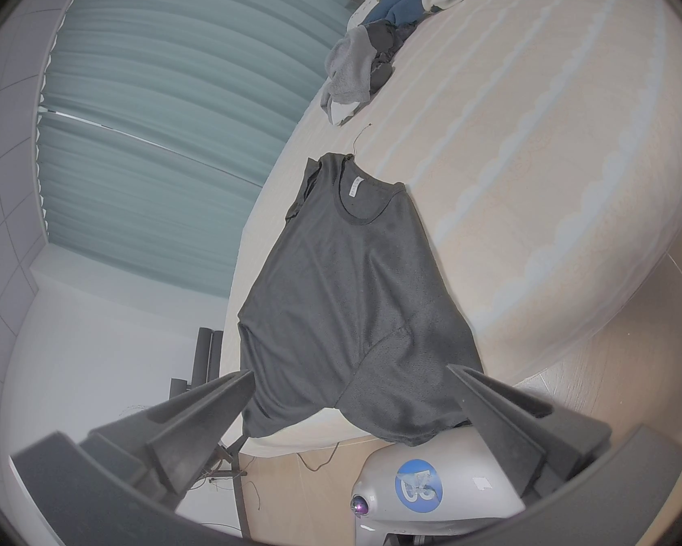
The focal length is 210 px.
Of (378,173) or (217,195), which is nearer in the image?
(378,173)

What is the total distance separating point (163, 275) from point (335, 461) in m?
2.617

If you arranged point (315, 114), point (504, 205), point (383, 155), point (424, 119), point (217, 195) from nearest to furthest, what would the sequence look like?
point (504, 205) < point (424, 119) < point (383, 155) < point (315, 114) < point (217, 195)

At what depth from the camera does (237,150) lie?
1.382m

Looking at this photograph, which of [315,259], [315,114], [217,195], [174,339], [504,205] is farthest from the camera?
[174,339]

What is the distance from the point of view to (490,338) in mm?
121

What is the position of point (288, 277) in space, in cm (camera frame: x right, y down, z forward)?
(-10.3, 0.9, 40.5)

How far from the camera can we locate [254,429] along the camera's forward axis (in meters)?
0.382

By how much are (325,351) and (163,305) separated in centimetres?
272.2

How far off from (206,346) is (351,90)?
260.5cm

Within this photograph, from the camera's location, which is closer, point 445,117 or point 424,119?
point 445,117

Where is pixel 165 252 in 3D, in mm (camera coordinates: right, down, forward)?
(-1888, -206, 1855)

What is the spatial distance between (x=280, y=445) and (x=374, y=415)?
13.22 inches

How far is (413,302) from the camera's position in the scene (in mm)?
163

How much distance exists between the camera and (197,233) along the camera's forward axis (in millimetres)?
1817

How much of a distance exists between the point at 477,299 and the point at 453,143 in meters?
0.153

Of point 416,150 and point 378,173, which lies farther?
point 378,173

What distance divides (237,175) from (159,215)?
893 mm

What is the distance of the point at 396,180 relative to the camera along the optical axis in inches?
9.05

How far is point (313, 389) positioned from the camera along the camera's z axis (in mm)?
245

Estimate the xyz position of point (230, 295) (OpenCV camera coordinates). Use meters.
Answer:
(-0.639, 0.134, 1.132)

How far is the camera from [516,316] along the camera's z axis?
11.0 cm

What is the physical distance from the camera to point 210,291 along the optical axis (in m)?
2.439
